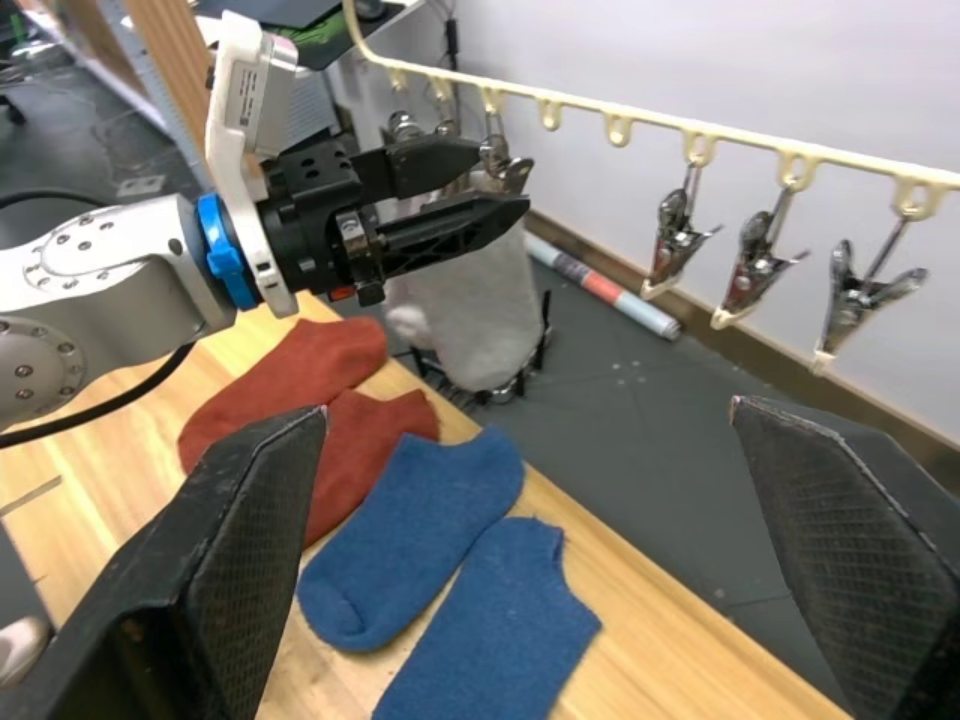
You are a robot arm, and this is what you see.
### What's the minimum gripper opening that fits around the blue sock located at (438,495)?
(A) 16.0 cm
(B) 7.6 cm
(B)

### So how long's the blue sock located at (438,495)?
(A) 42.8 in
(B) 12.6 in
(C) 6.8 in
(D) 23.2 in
(C)

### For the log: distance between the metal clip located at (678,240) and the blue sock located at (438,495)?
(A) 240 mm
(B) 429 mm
(A)

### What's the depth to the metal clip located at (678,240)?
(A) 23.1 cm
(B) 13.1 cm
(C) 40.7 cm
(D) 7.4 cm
(A)

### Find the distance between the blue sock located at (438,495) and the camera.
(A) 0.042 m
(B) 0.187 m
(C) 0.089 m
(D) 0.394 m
(D)

